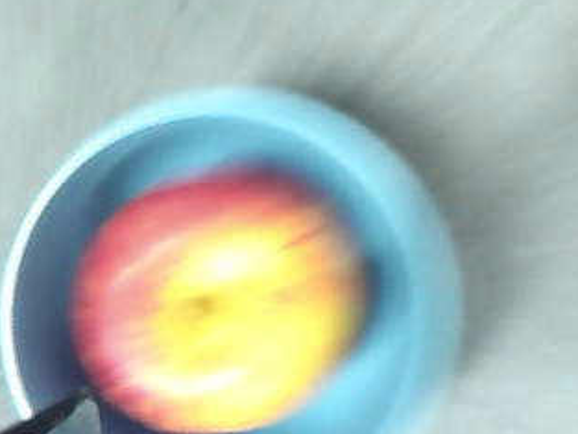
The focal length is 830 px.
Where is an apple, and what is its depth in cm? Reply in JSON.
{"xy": [218, 292], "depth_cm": 21.8}
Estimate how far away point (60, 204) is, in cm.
22.3
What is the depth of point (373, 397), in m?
0.256
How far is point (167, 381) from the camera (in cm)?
21.8
